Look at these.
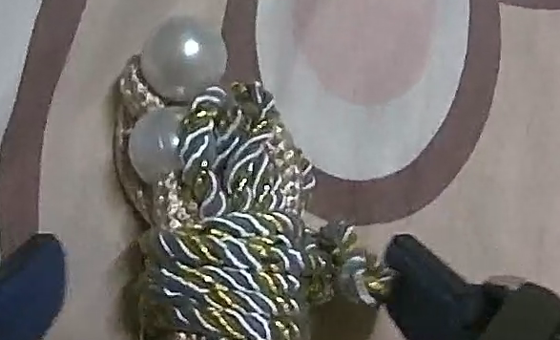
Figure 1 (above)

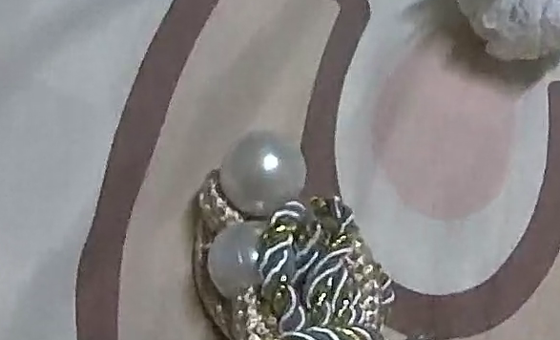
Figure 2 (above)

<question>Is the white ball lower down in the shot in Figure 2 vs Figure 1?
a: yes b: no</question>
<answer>a</answer>
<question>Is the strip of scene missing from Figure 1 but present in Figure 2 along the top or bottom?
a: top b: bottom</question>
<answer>a</answer>
